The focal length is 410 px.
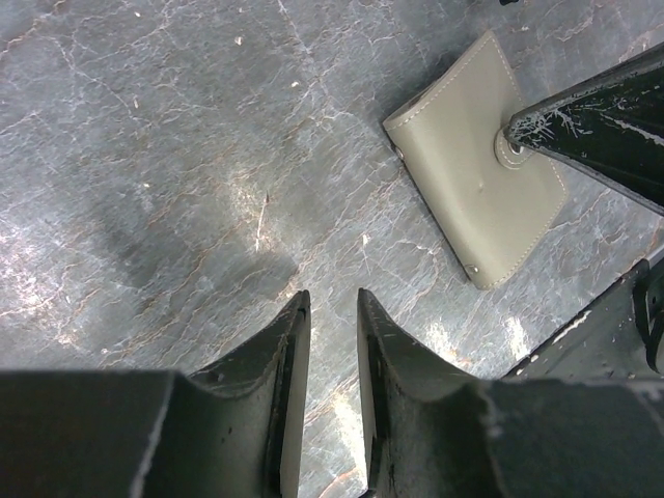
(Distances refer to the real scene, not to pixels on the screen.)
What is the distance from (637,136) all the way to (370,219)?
0.11 metres

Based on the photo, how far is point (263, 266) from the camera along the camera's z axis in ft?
0.55

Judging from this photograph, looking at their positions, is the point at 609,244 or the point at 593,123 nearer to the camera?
the point at 593,123

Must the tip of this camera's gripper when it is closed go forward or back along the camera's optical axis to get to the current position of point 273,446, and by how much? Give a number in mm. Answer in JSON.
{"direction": "back", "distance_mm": 86}

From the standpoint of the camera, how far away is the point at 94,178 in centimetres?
13.5

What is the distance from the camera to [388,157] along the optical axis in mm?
190

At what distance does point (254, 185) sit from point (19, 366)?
101mm

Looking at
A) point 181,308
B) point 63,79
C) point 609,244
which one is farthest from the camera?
point 609,244

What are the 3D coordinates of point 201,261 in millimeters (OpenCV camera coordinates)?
(-52, 5, 156)

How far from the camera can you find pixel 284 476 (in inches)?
2.93

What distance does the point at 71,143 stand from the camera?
13.1cm

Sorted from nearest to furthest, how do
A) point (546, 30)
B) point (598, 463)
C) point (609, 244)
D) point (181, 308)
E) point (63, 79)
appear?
point (598, 463) < point (63, 79) < point (181, 308) < point (546, 30) < point (609, 244)

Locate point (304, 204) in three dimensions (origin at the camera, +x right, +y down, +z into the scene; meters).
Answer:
(-0.014, -0.019, 0.173)

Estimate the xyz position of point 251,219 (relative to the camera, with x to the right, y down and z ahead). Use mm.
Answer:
(-35, -12, 163)

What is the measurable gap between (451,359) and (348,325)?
0.07 m

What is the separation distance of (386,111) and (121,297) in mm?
134

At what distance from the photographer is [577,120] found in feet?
0.56

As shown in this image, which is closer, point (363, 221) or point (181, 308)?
point (181, 308)

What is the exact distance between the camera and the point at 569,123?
0.17m

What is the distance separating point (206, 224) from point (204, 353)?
2.01 inches

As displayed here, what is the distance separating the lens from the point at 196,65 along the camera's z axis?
0.14 m

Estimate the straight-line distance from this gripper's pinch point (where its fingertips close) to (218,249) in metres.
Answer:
0.05

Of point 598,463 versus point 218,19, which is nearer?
point 598,463

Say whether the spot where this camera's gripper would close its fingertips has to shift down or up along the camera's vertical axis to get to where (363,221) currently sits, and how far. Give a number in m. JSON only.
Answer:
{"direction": "up", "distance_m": 0.033}

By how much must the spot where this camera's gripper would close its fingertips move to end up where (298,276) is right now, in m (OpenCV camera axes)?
(-0.015, -0.008, 0.027)

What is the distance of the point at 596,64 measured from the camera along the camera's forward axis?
25.4 cm

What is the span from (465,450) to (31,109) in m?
0.15
